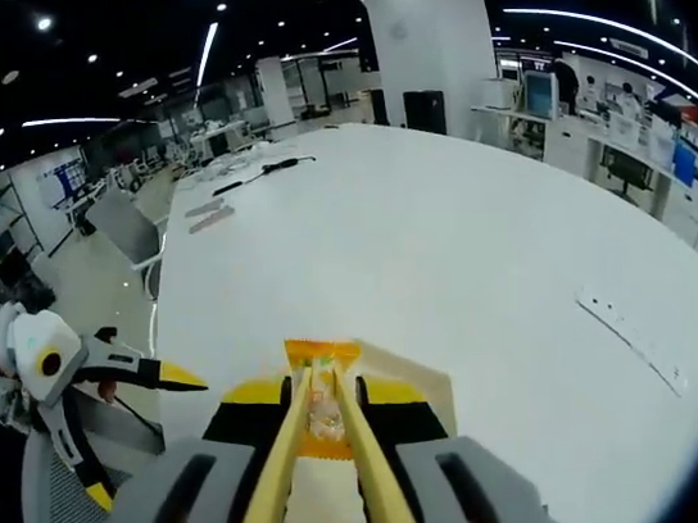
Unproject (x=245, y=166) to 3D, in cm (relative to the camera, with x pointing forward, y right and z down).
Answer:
(112.2, -46.8, -44.1)

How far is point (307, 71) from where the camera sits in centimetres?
516.9

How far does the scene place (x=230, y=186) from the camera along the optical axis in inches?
35.48

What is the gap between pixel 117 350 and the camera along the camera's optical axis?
178 mm

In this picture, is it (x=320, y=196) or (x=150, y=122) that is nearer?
(x=320, y=196)

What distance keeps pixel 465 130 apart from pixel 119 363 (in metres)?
3.057

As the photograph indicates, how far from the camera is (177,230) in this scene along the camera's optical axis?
2.296ft

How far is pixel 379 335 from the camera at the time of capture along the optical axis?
0.330 meters

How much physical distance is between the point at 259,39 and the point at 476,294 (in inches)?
247.62

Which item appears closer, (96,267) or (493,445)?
(493,445)

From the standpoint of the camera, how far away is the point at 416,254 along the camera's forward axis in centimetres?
44.7

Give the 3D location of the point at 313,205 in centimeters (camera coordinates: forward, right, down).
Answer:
(65.7, -8.7, -13.9)

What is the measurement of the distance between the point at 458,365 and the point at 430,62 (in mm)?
2903

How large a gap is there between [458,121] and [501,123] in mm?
619

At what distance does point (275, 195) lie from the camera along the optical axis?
76.2cm

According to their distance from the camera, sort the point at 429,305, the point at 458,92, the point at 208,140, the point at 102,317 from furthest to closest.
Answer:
the point at 208,140
the point at 458,92
the point at 102,317
the point at 429,305

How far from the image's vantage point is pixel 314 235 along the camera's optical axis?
0.543 metres
